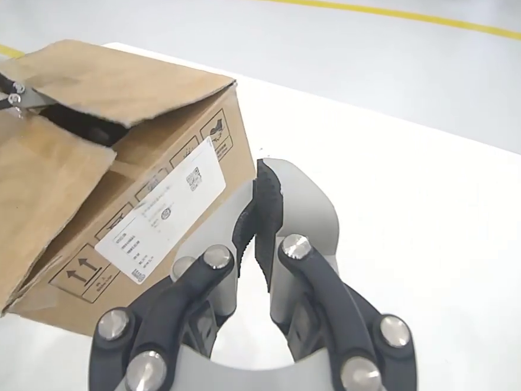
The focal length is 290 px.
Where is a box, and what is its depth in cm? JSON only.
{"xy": [25, 198], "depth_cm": 20.1}
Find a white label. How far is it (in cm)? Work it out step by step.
Position in the image: (148, 232)
Edges: (116, 266), (218, 160)
Apparent span = sqrt((218 - 116)**2 + (266 - 160)**2) = 147 px
Physical span ~ 12.8 cm
Depth = focal length * physical span / apparent span = 290 * 12.8 / 147 = 25.3 cm
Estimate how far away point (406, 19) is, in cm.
175.1
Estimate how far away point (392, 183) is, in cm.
35.5
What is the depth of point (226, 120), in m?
0.271
